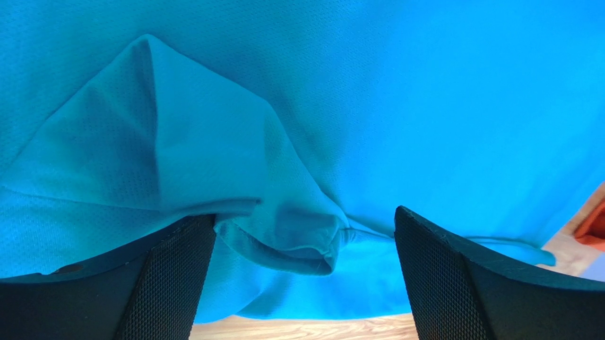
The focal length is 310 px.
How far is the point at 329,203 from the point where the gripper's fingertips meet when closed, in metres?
0.045

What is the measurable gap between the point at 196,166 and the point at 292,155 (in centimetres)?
5.1

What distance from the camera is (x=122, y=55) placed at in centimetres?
11.1

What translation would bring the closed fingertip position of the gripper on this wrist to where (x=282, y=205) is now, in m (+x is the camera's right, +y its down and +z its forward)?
(-0.013, 0.000, 0.026)

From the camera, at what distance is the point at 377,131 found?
0.606 feet

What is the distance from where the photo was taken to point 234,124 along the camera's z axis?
13.8cm

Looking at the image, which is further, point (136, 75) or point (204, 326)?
point (204, 326)

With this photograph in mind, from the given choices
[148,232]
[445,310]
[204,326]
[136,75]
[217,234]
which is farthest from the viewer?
[204,326]

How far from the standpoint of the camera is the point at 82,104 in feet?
0.372

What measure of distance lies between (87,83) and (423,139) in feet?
0.610

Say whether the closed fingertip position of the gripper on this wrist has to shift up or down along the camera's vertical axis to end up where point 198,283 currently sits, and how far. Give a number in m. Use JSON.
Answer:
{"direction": "down", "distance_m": 0.025}

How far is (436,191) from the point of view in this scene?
245mm

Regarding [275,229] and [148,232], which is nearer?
[148,232]

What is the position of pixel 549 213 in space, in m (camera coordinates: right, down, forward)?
(0.298, 0.049, 0.372)

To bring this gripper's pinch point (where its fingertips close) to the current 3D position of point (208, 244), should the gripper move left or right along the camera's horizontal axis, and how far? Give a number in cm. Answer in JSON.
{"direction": "left", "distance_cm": 4.3}

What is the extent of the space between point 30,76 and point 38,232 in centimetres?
6.7

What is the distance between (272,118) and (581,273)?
780 millimetres

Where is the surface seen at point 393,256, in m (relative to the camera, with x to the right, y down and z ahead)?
(0.072, 0.070, 0.256)

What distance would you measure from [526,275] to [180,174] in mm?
122

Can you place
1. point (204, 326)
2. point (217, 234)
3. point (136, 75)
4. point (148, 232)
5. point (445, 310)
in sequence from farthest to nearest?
point (204, 326), point (217, 234), point (148, 232), point (136, 75), point (445, 310)

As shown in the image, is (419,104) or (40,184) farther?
(419,104)

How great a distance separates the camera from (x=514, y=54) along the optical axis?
202 mm

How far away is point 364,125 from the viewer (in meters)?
0.178

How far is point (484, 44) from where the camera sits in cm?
18.6

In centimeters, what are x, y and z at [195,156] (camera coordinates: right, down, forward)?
(-4.7, -0.7, 13.1)

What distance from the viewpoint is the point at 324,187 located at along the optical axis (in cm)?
18.9

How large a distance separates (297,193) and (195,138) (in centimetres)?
6.7
